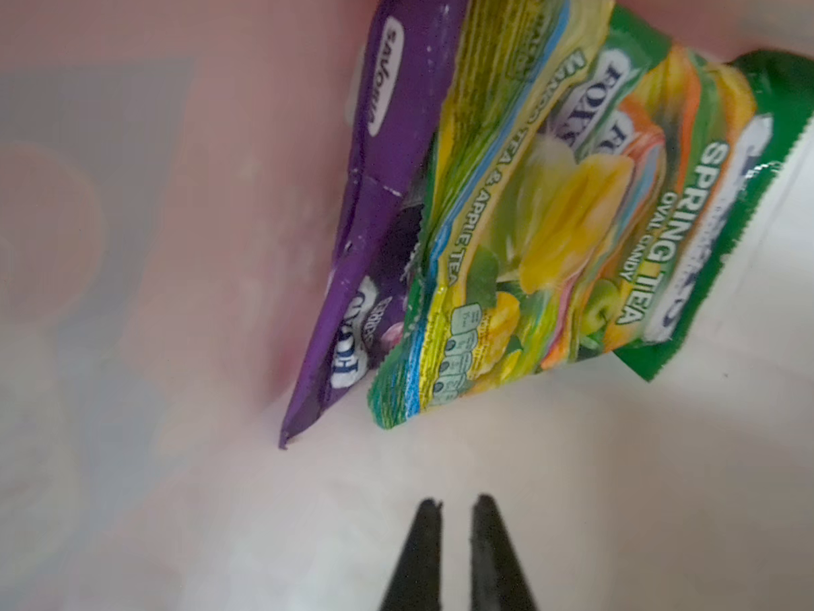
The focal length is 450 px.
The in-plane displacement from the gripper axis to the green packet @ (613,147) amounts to 0.042 metres right and 0.059 metres up.
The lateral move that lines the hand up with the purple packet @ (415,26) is 0.009 metres left.
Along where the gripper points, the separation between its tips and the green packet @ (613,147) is 0.063 metres.
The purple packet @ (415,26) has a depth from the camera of 0.086 metres.
